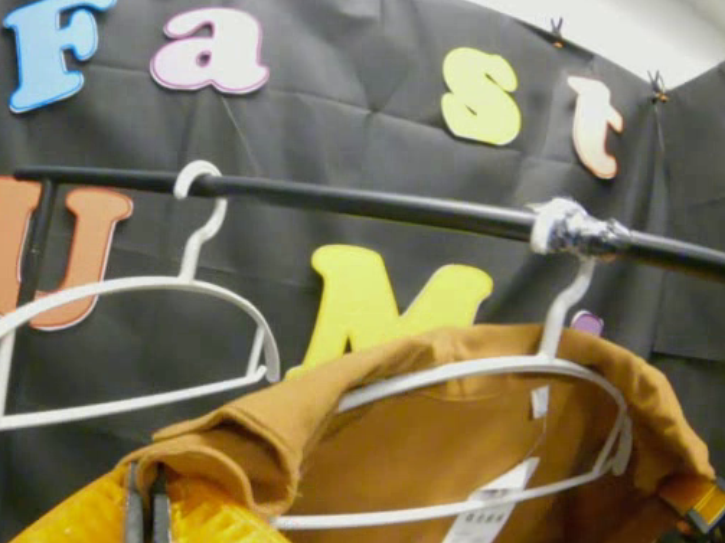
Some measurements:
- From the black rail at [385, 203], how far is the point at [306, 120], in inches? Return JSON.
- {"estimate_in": 23.4}
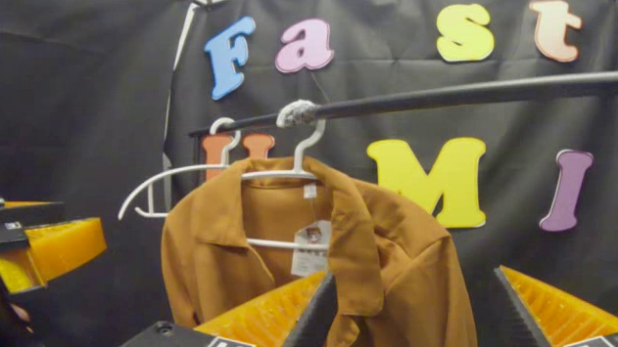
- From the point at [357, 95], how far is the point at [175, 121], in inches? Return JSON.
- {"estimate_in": 30.5}
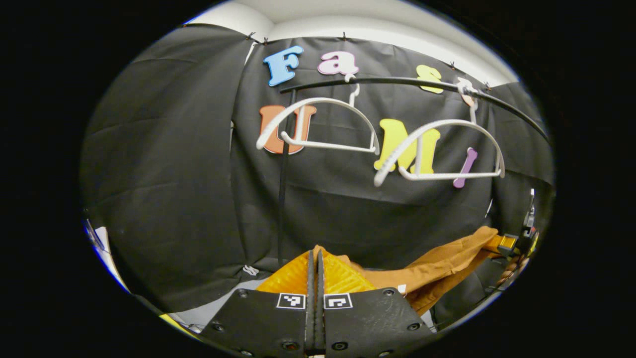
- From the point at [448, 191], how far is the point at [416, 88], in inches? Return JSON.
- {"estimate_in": 24.6}
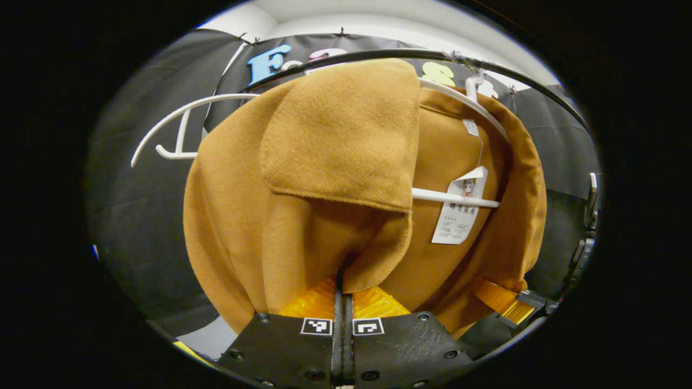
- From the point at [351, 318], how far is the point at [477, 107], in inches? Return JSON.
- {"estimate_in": 7.0}
